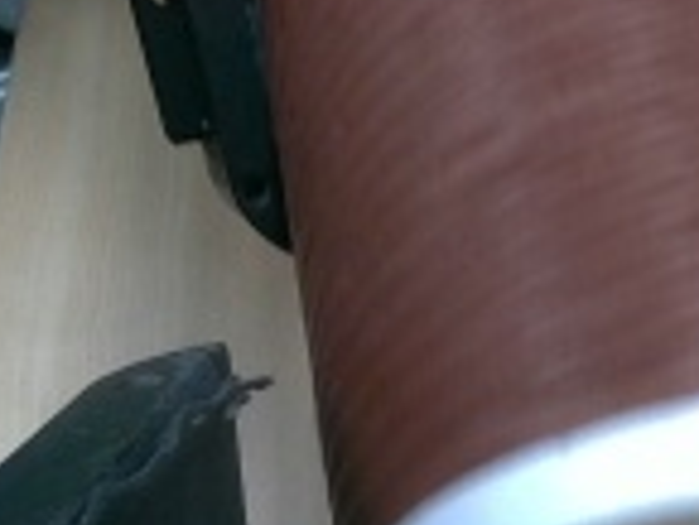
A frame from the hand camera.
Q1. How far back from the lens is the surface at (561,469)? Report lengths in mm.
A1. About 73 mm.

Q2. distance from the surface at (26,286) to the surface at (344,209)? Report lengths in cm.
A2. About 19.2 cm.

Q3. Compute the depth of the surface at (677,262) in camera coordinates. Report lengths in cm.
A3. About 7.7 cm.

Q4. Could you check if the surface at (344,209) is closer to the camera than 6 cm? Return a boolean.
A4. False

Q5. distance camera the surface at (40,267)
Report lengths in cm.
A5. About 27.7 cm.

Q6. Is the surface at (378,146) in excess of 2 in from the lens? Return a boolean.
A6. True

